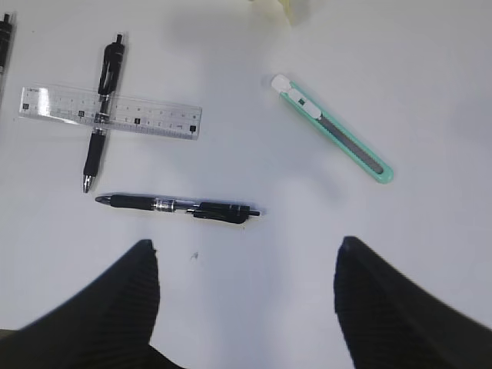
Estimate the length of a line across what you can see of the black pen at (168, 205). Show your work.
Actual span: about 14.1 cm
Opposite edges: (96, 197), (253, 216)
Apparent span = sqrt((253 - 96)^2 + (216 - 197)^2) = 158 px
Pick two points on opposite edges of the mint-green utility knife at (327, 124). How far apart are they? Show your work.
Actual span: about 12.8 cm
Opposite edges: (274, 77), (390, 180)
Apparent span = sqrt((390 - 274)^2 + (180 - 77)^2) = 155 px
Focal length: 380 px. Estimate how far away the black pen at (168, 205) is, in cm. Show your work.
Depth = focal length * actual span / apparent span = 380 * 14.1 / 158 = 33.9 cm
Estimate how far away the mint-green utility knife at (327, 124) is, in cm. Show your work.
Depth = focal length * actual span / apparent span = 380 * 12.8 / 155 = 31.4 cm
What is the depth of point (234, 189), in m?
0.33
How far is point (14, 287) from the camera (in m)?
0.35
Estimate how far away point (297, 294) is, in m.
0.32
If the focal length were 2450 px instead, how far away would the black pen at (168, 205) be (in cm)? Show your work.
Depth = focal length * actual span / apparent span = 2450 * 14.1 / 158 = 218.6 cm
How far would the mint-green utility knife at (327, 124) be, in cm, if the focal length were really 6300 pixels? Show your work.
Depth = focal length * actual span / apparent span = 6300 * 12.8 / 155 = 520.3 cm
